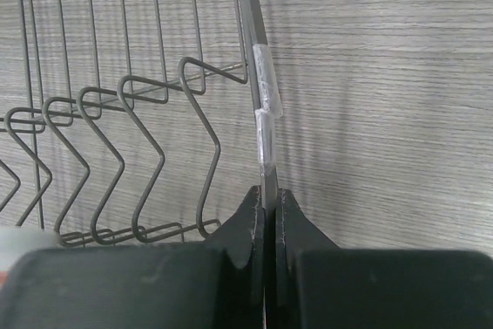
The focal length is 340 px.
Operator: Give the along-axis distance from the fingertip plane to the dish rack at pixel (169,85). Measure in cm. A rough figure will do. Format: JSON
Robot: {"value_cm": 12}
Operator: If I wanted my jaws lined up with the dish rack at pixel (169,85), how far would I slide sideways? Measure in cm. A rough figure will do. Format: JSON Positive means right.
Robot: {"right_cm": -8}
